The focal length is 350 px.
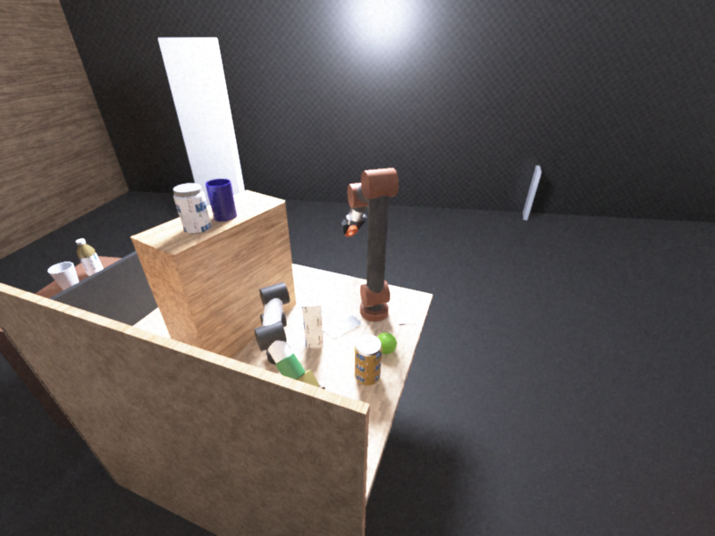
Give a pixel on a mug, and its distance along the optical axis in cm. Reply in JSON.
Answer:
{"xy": [222, 199], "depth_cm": 105.0}

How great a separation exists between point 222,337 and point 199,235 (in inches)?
14.06

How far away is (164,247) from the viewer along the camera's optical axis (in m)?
0.95

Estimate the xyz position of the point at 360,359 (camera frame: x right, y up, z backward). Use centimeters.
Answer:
(1.0, -28.2, -107.0)

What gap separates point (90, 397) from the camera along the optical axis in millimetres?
1009

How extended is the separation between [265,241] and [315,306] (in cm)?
28.6

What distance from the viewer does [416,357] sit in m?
2.04

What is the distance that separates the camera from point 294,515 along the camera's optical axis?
0.91m

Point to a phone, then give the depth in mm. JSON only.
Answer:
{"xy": [342, 327], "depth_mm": 1351}

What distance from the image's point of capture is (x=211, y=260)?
1.03 m

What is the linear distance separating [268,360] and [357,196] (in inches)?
26.47

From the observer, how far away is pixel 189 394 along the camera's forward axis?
76.6 centimetres

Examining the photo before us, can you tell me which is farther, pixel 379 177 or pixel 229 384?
pixel 379 177

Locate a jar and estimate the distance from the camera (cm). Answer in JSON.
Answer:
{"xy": [367, 360], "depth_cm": 106.2}

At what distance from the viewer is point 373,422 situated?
1021mm

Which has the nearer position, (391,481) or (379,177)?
(379,177)

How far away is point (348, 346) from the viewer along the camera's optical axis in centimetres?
127.9

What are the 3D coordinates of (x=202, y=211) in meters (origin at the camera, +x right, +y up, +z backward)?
(-0.442, 0.162, -0.993)

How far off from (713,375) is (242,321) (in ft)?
8.29

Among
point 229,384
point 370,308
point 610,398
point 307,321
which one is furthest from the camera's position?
point 610,398
